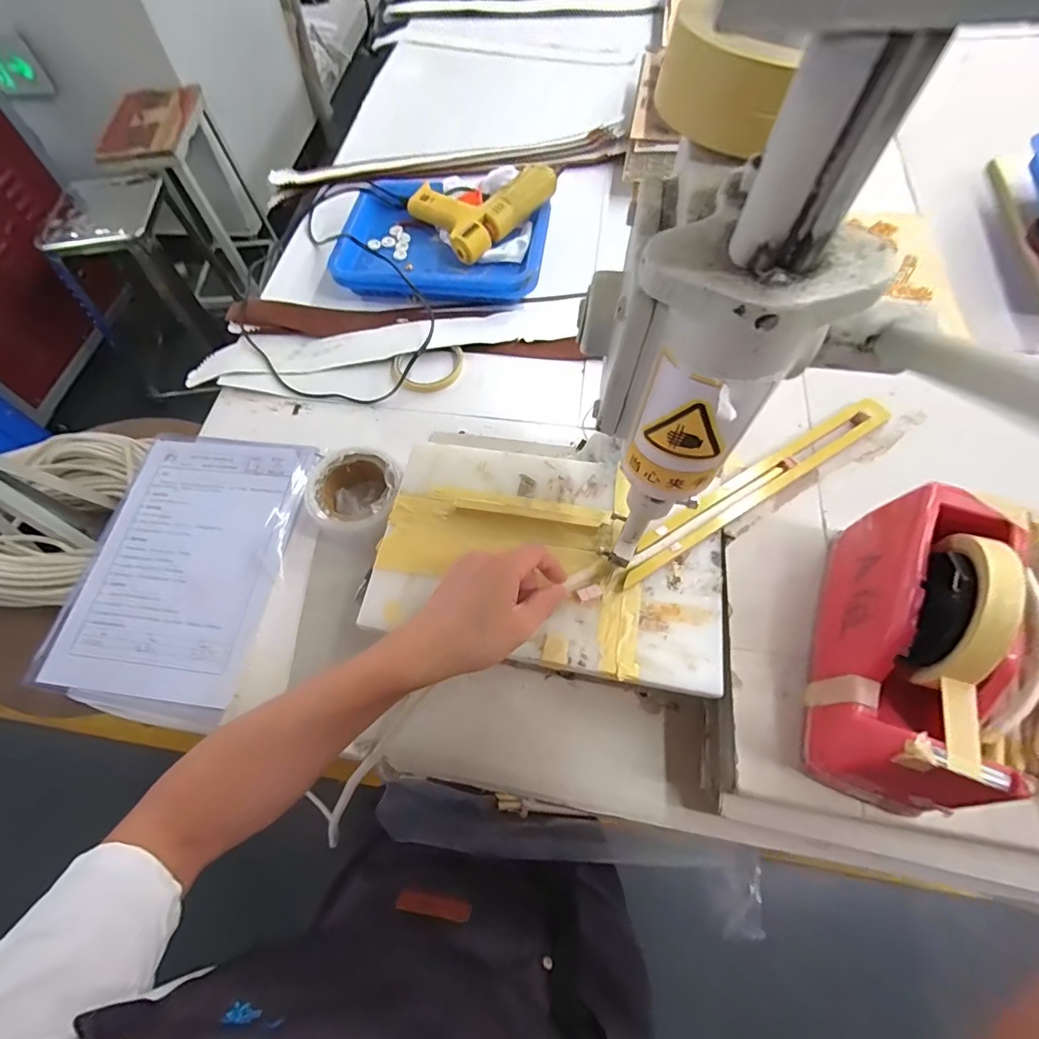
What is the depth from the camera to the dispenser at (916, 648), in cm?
31.6
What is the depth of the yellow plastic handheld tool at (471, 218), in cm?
69.4
